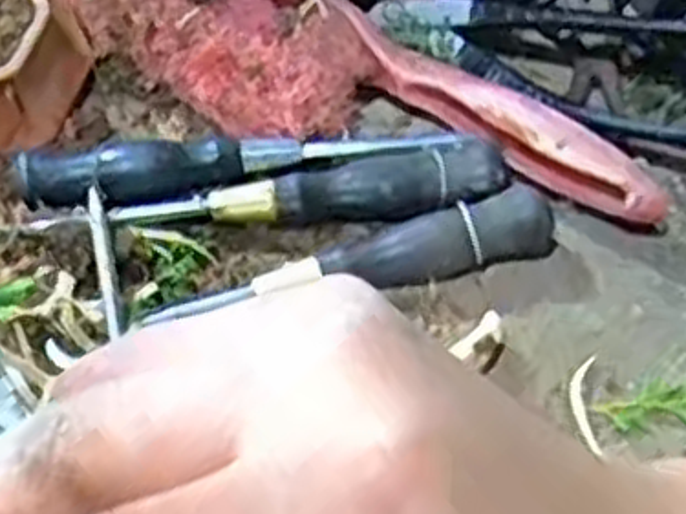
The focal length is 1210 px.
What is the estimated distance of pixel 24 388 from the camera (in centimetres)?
38.3

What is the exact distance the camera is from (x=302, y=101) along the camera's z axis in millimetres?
455

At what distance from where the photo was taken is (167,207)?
437mm

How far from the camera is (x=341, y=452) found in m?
0.17

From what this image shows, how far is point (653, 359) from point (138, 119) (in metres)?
0.21

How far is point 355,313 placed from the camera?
0.633ft

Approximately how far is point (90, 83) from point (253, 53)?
2.87 inches

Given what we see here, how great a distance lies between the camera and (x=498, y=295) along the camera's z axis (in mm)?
437

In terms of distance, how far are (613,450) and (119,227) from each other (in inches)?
7.25

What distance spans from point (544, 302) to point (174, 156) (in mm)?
142

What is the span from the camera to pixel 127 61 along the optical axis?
47.9 cm

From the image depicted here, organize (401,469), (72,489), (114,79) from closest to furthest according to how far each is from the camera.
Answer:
(401,469), (72,489), (114,79)

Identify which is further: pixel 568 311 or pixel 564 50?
pixel 564 50

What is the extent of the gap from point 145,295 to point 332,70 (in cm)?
11.3

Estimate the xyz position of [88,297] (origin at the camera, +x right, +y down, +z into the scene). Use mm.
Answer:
(-89, 14, 420)

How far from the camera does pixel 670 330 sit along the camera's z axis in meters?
0.43

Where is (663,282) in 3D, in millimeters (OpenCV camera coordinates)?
(113, 9, 445)

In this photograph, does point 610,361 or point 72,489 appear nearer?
point 72,489

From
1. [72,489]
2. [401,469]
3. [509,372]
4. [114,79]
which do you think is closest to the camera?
[401,469]

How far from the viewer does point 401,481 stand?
0.17m

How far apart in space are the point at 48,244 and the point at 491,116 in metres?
0.17

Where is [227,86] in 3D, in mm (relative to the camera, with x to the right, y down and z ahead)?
(-44, -65, 459)
